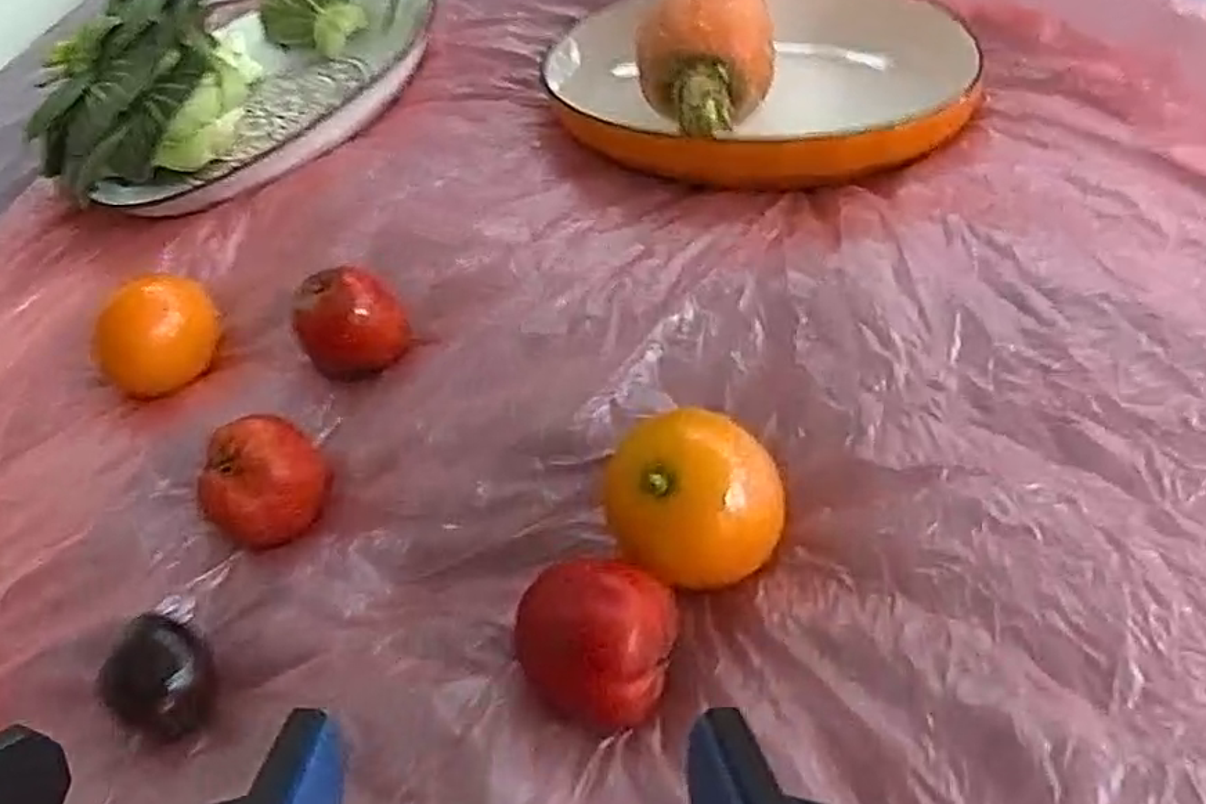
<question>Scanning the photo from the right edge inward, does the red fruit at (596,624) show up earlier than the red apple at (350,324)?
A: no
B: yes</question>
<answer>B: yes</answer>
<question>Which side of the red fruit at (596,624), right or left from the camera's view, is nearer to the red apple at (350,324) for a hand to reach in?
A: left
B: right</question>
<answer>A: left</answer>
<question>Tearing strips off a print of this image starting at its bottom, which of the red apple at (350,324) or the orange at (689,486) is torn away first?
A: the orange
B: the red apple</question>
<answer>A: the orange</answer>
